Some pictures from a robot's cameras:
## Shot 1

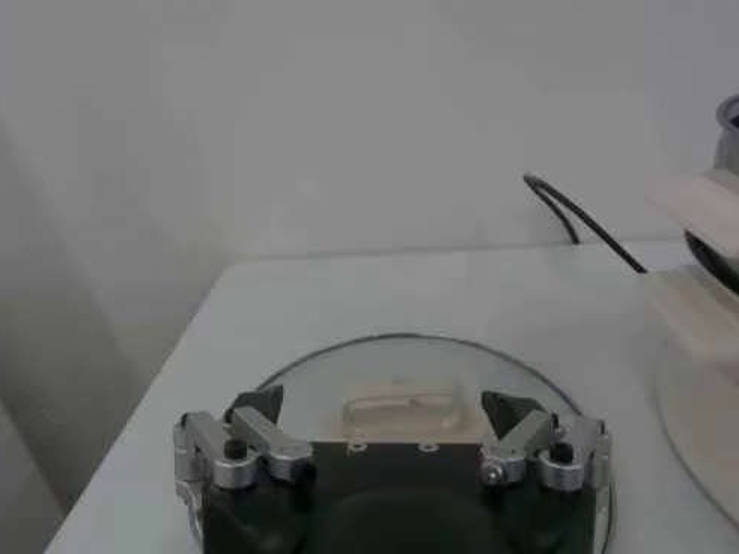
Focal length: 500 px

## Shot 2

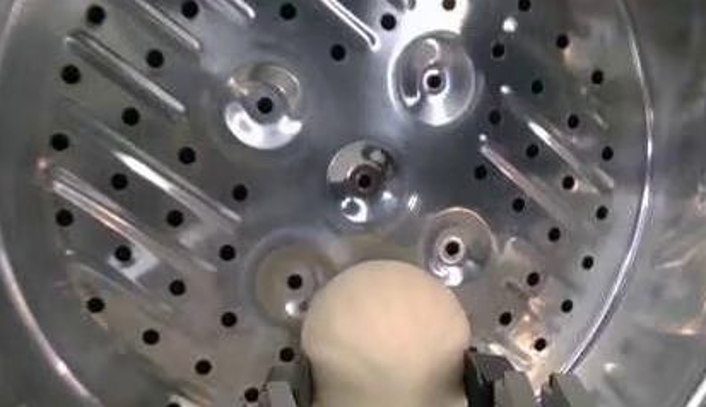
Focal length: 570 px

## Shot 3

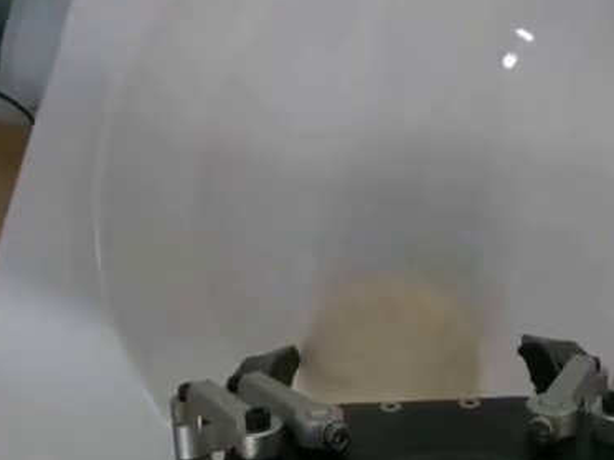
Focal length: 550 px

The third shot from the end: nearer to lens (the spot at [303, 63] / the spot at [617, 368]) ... spot at [617, 368]
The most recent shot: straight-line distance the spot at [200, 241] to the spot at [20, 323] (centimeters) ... 8.5
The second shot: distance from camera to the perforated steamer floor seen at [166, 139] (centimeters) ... 21.9
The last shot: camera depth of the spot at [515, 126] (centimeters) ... 25.5
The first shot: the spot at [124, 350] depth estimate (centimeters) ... 72.0
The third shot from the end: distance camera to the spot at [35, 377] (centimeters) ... 75.0
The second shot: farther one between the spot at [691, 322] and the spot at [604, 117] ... spot at [604, 117]
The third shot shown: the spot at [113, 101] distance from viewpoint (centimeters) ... 26.3
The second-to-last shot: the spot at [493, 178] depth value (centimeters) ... 25.4
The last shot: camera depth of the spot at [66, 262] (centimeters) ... 25.9
